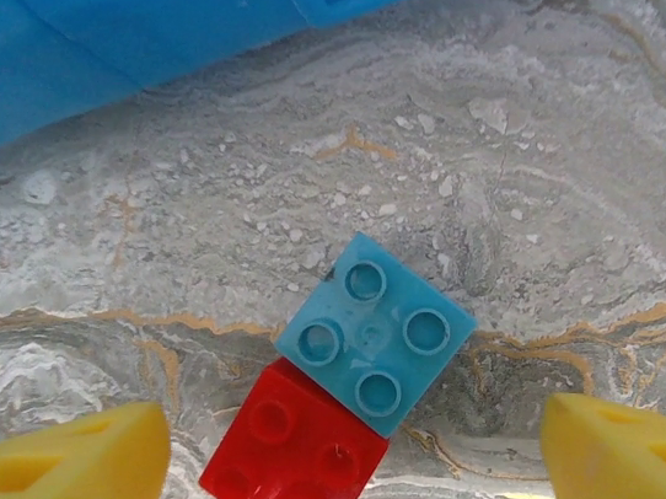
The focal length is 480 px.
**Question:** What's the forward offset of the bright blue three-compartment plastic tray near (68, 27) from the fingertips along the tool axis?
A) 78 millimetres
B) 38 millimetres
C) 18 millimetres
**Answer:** C)

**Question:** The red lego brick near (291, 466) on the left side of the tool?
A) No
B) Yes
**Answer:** B)

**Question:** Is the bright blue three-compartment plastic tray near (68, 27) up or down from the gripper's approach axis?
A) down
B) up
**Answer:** B)

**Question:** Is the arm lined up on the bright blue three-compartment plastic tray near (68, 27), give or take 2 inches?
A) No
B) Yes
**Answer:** A)

